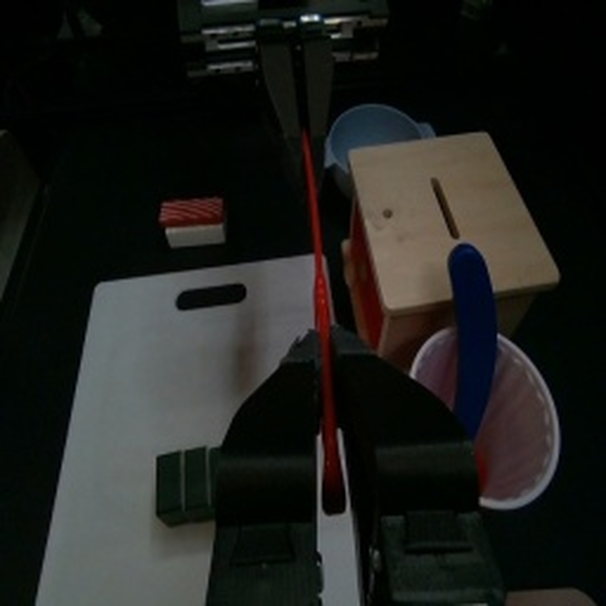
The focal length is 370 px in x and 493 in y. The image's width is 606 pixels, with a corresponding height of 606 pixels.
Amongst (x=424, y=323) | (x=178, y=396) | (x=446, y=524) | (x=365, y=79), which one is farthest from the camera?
(x=365, y=79)

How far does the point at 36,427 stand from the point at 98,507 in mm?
93

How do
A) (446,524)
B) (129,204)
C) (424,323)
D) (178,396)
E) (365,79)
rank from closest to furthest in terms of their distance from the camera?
(446,524)
(424,323)
(178,396)
(129,204)
(365,79)

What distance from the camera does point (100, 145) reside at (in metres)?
0.522

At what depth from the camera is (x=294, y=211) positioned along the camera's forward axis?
0.466 meters

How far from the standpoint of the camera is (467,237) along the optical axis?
0.294m

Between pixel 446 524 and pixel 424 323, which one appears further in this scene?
pixel 424 323

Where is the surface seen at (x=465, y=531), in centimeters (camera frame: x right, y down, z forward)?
(3.0, 3.2, 6.9)

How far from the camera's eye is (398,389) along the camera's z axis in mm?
91

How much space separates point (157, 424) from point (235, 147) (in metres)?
0.306

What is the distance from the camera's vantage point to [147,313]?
40.0 centimetres

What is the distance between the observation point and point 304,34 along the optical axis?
23.2cm

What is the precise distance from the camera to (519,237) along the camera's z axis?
0.294m

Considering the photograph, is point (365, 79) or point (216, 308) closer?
point (216, 308)

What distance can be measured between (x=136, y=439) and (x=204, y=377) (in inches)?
2.91

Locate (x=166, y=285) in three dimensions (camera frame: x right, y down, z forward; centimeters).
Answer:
(-15.6, -1.6, 41.7)

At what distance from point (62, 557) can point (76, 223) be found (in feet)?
0.965

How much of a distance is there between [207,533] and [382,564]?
276 millimetres

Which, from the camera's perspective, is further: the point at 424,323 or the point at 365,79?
the point at 365,79

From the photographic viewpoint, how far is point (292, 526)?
0.071 meters

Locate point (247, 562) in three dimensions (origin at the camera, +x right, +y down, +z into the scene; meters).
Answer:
(-0.011, 0.036, 0.068)

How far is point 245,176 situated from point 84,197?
21.0cm

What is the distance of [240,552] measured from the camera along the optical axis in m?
0.069
